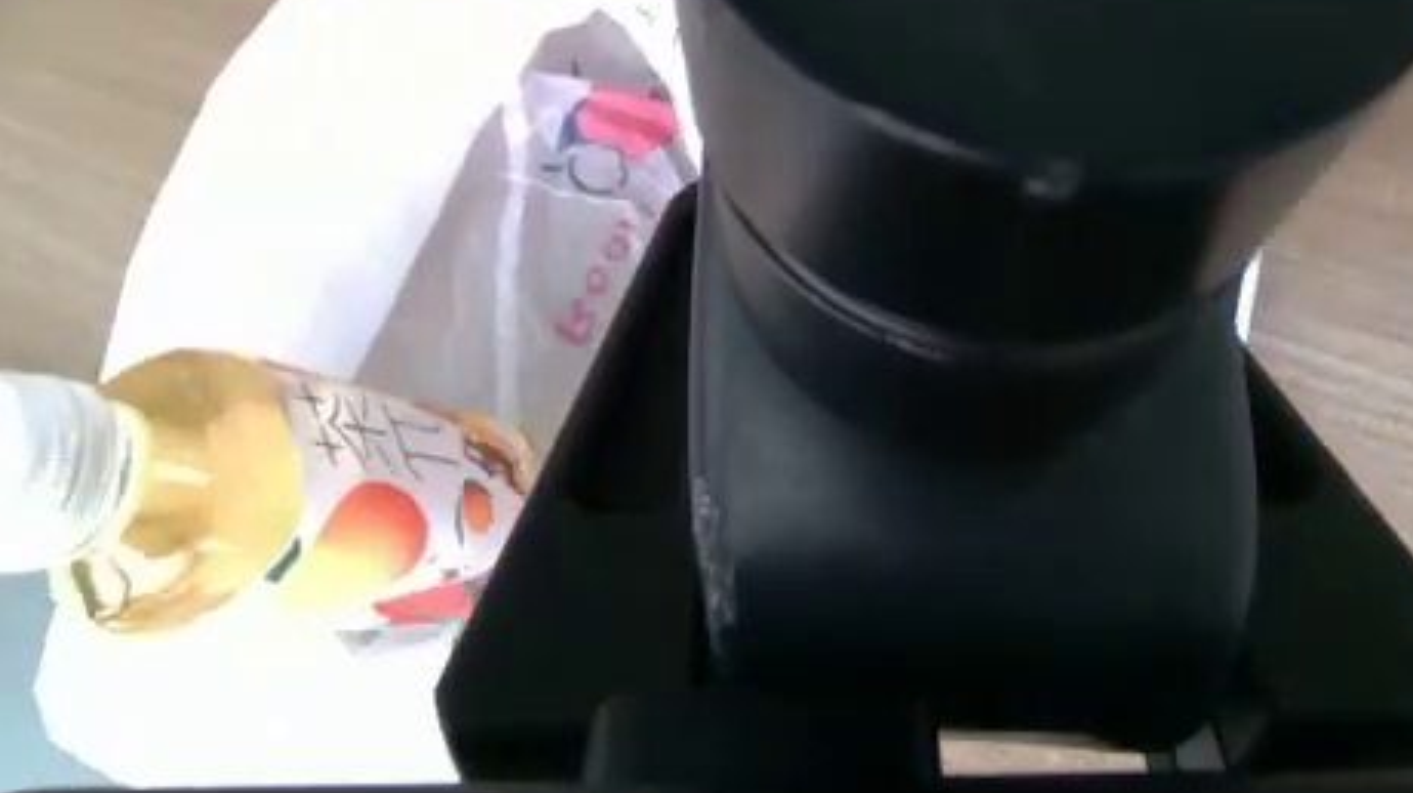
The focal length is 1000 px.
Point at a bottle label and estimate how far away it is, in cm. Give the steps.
Location: (416, 471)
Edges: (349, 628), (406, 401)
Apparent size = √((406 - 349)² + (628 - 401)²) = 234 px
True size ≈ 6.5 cm
Depth = focal length · true size / apparent size = 1000 · 6.5 / 234 = 27.8 cm
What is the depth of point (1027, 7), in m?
0.04
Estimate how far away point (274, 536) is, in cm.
23.5
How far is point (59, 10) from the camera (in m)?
0.55
